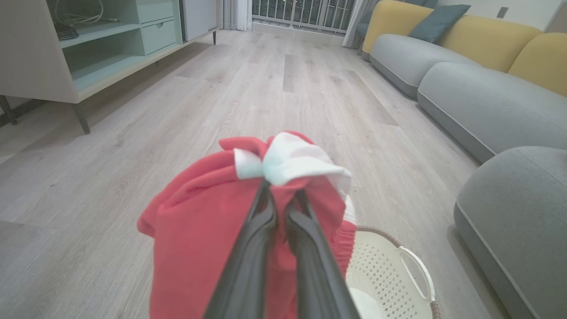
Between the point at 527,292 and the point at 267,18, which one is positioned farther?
the point at 267,18

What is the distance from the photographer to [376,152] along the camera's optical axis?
1125mm

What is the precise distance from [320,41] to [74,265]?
4.09 m

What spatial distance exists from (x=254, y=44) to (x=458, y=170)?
104.05 inches

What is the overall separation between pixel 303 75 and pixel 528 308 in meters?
1.97

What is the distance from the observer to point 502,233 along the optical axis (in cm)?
53.8

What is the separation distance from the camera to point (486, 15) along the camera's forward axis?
7.458 ft

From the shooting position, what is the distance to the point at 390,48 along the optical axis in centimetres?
225.0

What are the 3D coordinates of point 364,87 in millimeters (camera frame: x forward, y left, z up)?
(1992, -713, 635)

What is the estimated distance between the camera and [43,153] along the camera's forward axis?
81.9 centimetres

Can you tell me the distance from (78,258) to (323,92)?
1.65 meters

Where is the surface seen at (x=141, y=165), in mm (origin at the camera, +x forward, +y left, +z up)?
(836, 520, -22)

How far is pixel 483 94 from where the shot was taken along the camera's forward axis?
1136 mm

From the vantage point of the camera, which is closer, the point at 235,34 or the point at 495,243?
the point at 495,243

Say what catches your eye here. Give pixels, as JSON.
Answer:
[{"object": "cloth", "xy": [201, 238]}]

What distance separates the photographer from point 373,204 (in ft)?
2.70

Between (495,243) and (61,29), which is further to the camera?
(61,29)

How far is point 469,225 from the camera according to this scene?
639 mm
